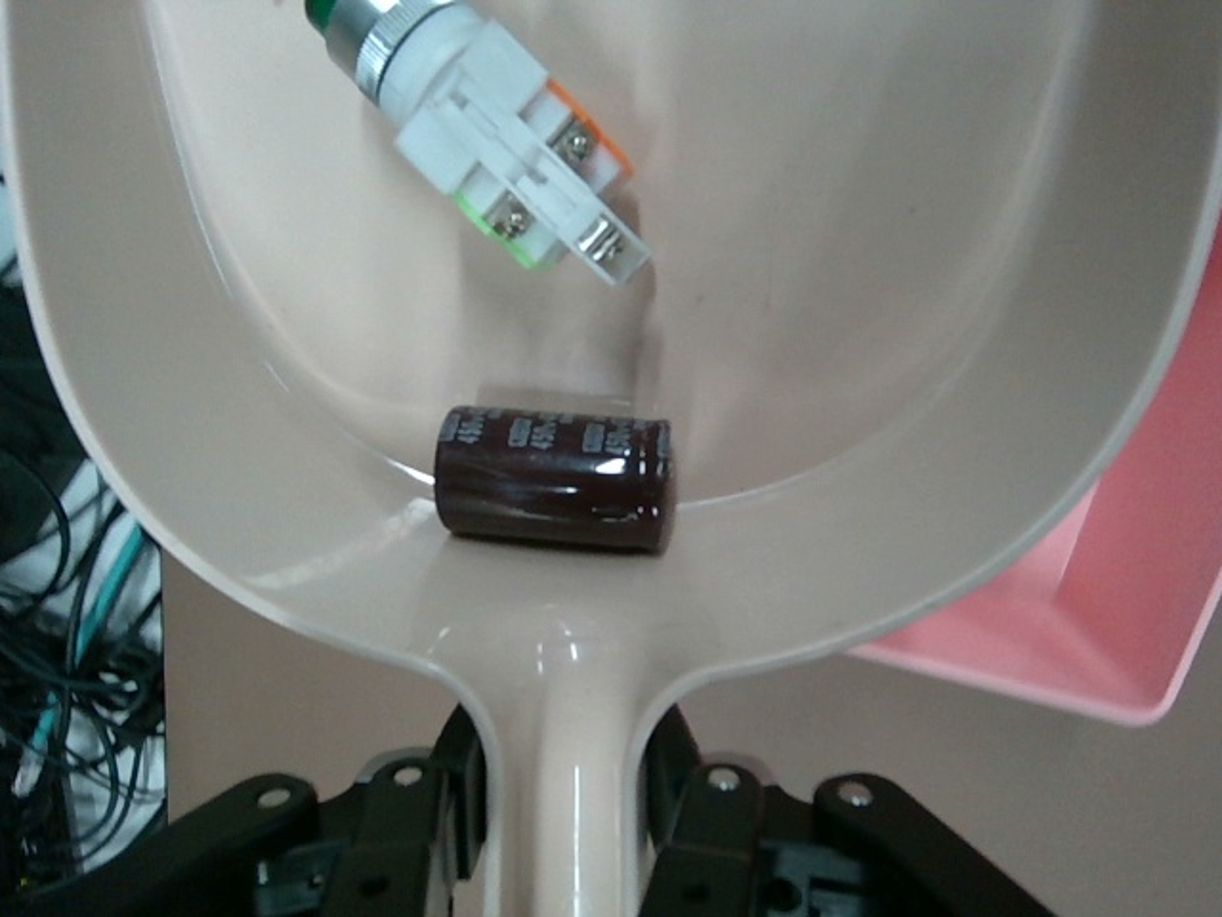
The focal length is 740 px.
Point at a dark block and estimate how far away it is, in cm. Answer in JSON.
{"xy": [552, 480], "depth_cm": 16.8}
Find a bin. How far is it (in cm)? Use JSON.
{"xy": [1077, 621], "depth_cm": 37.9}
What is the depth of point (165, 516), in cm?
13.7
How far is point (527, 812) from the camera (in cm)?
12.5
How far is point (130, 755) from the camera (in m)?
0.548
